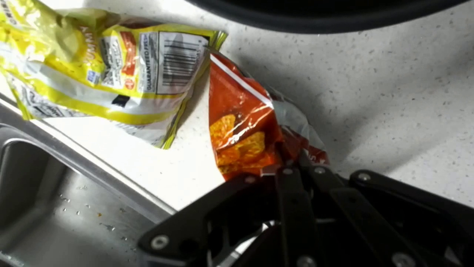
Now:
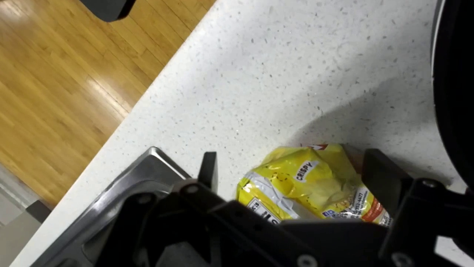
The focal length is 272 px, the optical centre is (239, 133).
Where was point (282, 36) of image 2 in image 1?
out of view
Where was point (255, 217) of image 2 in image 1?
on the gripper
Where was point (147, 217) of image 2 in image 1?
on the gripper
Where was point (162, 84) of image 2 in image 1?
out of view
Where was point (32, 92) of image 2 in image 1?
out of view
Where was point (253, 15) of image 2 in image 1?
out of view
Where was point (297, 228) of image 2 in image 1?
on the gripper
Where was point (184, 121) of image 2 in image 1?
out of view
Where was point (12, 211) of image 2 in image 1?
out of view
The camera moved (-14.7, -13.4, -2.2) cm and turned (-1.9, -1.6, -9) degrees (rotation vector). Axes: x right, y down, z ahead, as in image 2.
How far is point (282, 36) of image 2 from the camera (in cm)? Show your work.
Match in image 1: out of view, so can't triangulate
Depth ≈ 20.2 cm
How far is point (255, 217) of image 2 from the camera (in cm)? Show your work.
Match in image 1: it moves with the camera, so can't triangulate
Depth ≈ 9.1 cm
